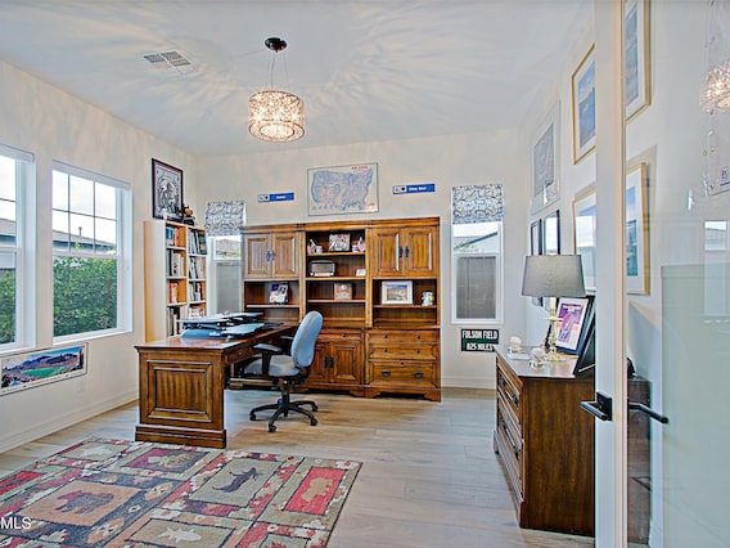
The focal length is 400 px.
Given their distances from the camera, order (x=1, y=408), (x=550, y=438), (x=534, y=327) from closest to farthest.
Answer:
(x=550, y=438)
(x=1, y=408)
(x=534, y=327)

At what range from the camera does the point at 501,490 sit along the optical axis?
98.7 inches

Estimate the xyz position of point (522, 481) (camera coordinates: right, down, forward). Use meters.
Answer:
(0.84, 1.12, 2.17)

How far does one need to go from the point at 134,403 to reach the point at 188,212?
7.83 feet

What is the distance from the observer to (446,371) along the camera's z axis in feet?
16.3

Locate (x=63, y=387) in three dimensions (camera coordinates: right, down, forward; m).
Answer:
(-2.77, 1.04, 3.56)

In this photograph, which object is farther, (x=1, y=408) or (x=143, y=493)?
(x=1, y=408)

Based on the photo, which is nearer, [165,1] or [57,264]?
[165,1]

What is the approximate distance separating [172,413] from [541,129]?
426 centimetres

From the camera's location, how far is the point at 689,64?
120 cm

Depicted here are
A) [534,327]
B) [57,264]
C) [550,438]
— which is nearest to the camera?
[550,438]

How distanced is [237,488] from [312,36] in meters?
3.11

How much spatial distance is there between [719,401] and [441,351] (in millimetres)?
3867

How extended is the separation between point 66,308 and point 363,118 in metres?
3.53

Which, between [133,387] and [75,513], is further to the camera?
[133,387]

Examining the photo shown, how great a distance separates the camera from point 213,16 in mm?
2592

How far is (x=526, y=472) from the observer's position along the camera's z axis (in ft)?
6.94

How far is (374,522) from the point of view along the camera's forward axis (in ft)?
7.10

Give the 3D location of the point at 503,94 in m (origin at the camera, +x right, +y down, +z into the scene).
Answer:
(1.31, -1.71, 3.85)

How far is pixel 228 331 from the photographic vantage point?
3698 mm

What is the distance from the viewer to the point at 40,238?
11.1 feet

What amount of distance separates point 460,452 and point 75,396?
353cm

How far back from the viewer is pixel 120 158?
4276 mm
